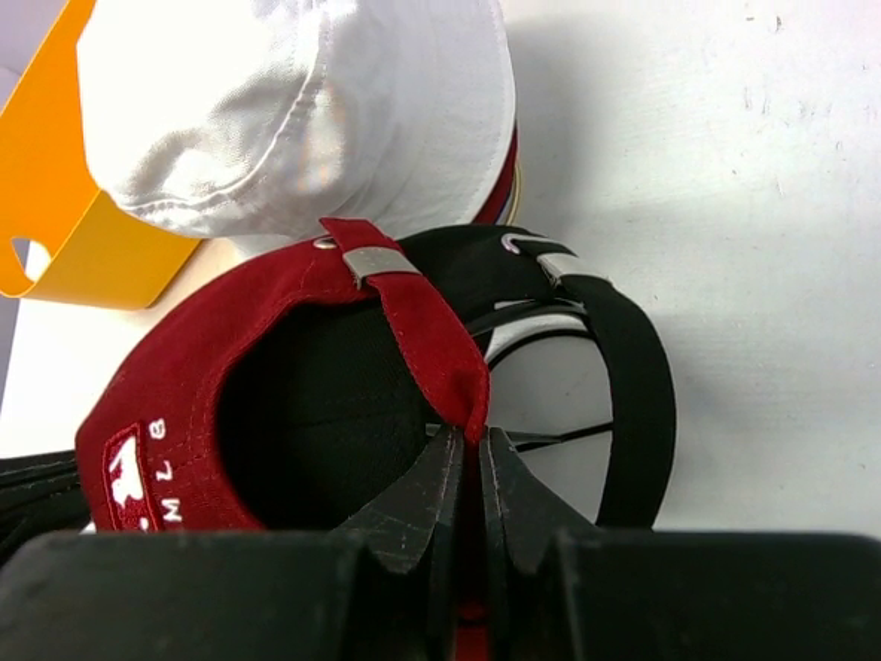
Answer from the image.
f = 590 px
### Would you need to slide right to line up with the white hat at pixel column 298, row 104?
no

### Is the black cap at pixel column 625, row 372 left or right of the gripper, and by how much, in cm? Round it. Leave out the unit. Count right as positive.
5

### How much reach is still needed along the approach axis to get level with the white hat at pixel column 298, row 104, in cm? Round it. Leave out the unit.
15

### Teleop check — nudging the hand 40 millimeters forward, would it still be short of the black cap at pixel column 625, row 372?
no

